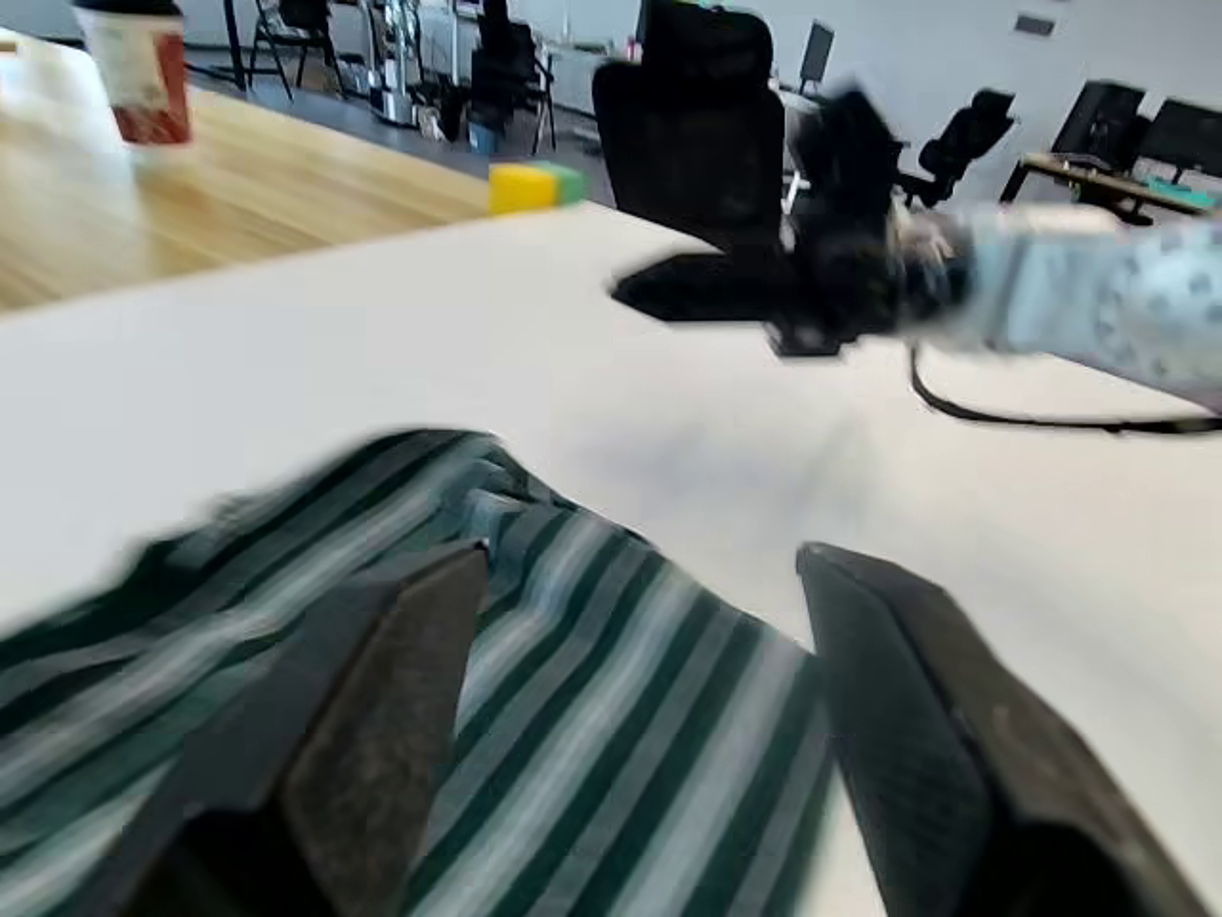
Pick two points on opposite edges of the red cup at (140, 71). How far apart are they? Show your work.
Actual size ≈ 7.1 cm
Endpoints: (100, 75), (185, 68)
Size in pixels = sqrt((185 - 100)^2 + (75 - 68)^2) = 85 px
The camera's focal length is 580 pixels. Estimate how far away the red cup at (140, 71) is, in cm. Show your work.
Distance = focal length * actual size / size in pixels = 580 * 7.1 / 85 = 48.4 cm
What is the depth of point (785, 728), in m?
0.191
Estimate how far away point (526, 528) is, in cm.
23.6
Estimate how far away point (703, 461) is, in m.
0.305
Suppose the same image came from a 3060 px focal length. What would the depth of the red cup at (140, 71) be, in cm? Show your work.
Distance = focal length * actual size / size in pixels = 3060 * 7.1 / 85 = 255.6 cm
